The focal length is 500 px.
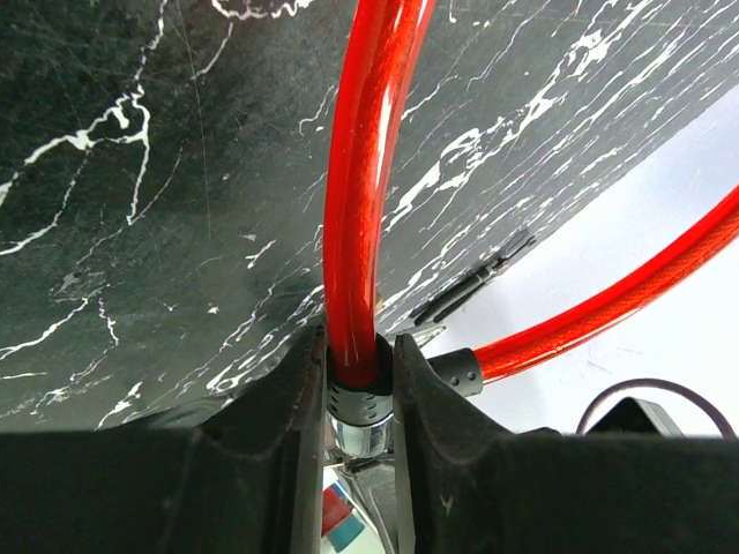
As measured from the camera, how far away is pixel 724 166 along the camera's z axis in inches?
25.16

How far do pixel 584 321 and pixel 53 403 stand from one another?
0.633 feet

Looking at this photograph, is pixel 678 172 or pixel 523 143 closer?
pixel 523 143

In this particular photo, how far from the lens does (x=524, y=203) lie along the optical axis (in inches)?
15.97

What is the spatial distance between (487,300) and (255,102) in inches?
27.50

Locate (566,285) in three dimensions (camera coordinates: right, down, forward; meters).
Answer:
(0.286, 0.013, 0.726)

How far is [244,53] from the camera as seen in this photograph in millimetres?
101

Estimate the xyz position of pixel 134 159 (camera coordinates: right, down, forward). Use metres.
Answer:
(-0.051, -0.025, 0.107)

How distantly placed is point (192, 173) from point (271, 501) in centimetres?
9.2

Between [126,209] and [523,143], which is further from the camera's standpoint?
[523,143]

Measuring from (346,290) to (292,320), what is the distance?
0.547 ft

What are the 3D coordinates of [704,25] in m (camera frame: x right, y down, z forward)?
(0.199, -0.149, 0.295)

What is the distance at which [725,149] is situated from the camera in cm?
63.8

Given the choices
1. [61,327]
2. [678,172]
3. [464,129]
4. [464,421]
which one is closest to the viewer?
[464,421]

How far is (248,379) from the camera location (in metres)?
0.330

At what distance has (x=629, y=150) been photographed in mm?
511

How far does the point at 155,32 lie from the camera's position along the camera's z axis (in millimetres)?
86

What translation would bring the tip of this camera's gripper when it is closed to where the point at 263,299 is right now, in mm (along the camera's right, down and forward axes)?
(-44, -9, 74)

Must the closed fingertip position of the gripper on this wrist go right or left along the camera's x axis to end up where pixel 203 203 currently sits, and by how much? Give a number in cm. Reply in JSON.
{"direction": "left", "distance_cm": 4.2}

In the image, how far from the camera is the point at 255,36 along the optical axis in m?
0.099

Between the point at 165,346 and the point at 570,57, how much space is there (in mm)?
207

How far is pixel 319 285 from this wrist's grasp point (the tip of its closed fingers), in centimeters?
11.1

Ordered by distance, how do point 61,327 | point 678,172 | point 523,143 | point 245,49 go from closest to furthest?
1. point 245,49
2. point 61,327
3. point 523,143
4. point 678,172

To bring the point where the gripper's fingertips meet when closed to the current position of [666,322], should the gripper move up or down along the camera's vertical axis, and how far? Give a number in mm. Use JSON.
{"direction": "down", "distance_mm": 43}

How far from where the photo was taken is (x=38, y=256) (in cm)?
11.3

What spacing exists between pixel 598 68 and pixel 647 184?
51.0 centimetres
